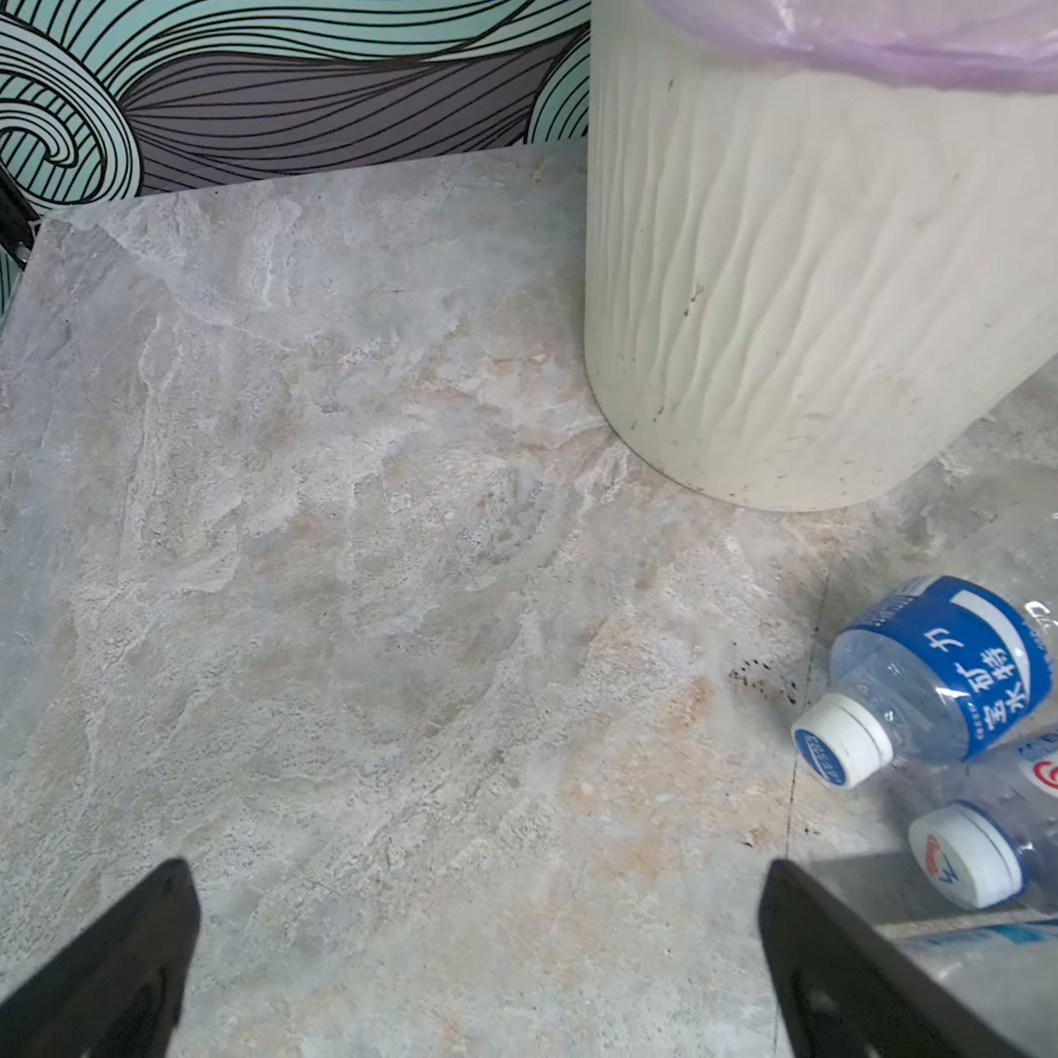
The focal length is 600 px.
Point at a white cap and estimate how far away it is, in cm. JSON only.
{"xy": [845, 743], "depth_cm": 23.5}
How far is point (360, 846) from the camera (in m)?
0.28
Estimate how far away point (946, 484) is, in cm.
32.9
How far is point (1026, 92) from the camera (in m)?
0.14
